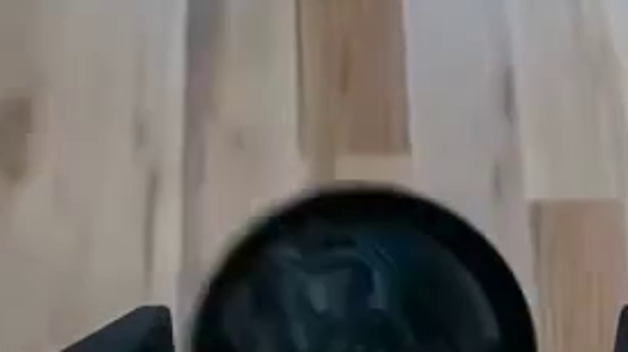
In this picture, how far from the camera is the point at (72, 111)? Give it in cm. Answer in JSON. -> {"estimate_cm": 29.0}
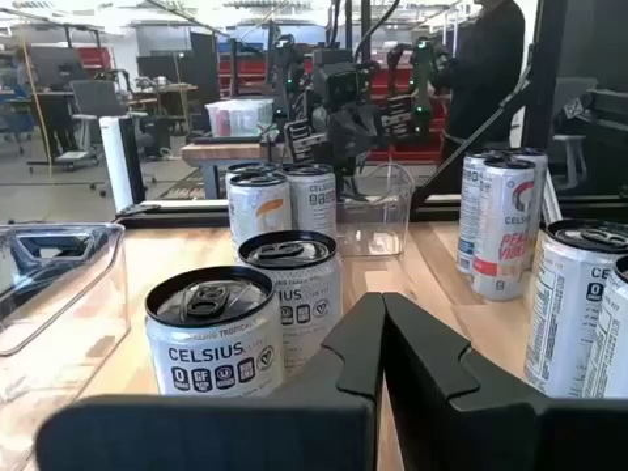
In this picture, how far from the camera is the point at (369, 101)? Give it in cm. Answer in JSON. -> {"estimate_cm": 55.2}
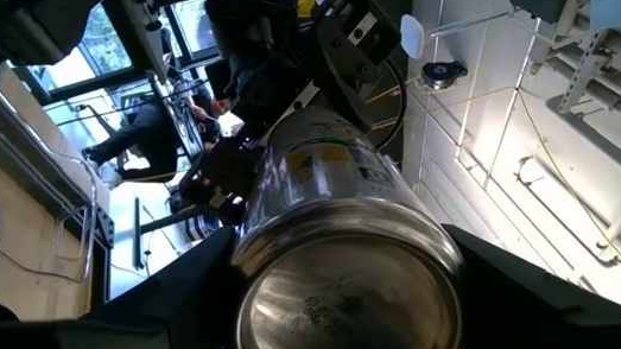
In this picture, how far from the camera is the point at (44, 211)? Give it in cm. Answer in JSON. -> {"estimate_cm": 48.0}
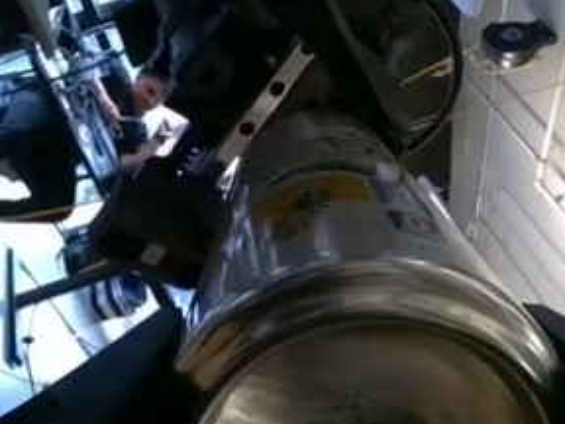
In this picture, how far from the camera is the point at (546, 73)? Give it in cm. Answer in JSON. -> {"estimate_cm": 372.9}
